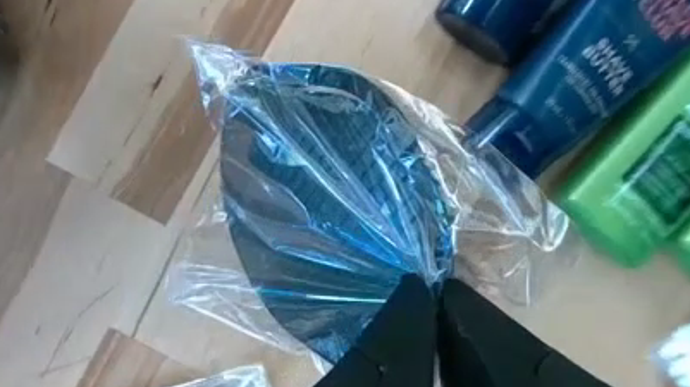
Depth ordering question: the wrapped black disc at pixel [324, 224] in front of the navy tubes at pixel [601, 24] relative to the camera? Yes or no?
yes
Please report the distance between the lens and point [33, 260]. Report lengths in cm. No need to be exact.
The camera is 19 centimeters from point [33, 260].
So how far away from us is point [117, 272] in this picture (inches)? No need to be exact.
Estimated at 7 inches.
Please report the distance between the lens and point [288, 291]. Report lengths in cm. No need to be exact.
Depth: 12 centimeters.
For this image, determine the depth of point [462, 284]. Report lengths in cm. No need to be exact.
10 centimeters, roughly.
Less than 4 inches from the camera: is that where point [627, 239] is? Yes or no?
no
